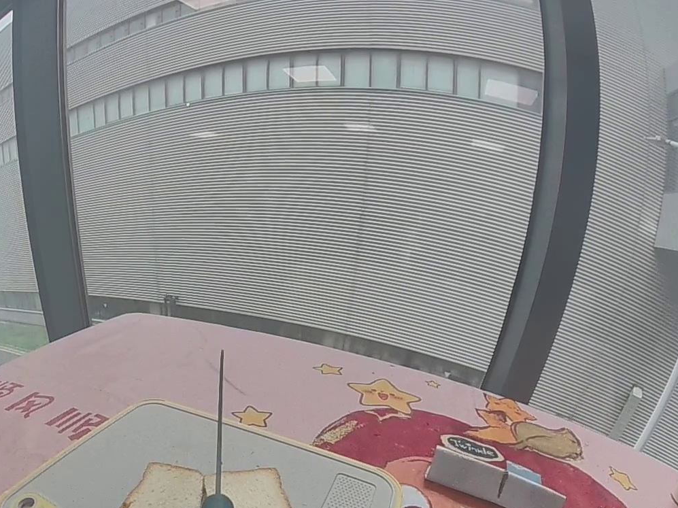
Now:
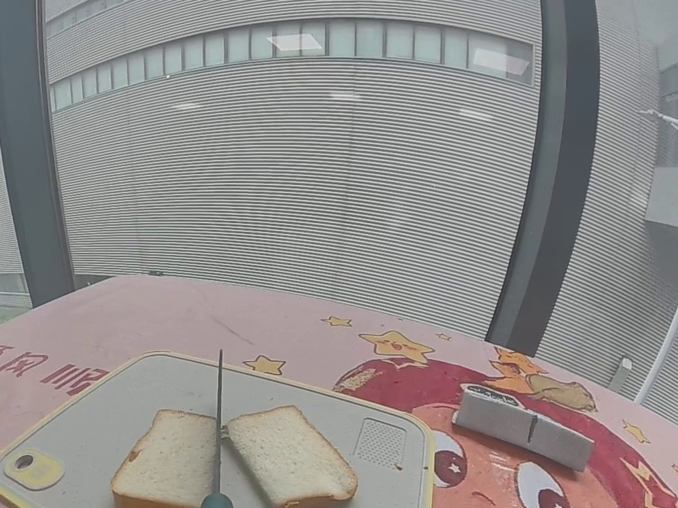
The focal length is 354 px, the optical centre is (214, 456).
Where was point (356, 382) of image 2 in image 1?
[336, 435]
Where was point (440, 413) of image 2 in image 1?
[414, 467]
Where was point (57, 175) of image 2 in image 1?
[75, 206]
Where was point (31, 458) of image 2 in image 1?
[32, 500]
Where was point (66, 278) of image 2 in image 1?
[80, 300]
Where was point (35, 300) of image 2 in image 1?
[48, 324]
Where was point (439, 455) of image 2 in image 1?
out of view
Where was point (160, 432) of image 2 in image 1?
[145, 485]
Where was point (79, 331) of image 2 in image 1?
[84, 373]
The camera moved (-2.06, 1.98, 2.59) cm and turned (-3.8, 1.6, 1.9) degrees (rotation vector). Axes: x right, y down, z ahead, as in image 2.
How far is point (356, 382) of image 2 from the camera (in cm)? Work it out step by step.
Same point in image 1: (336, 435)
Lens distortion: too large to triangulate
Estimated depth ≈ 29.1 cm
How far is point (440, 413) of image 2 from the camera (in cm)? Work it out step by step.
Same point in image 1: (414, 467)
Lens distortion: too large to triangulate
Estimated depth ≈ 25.7 cm
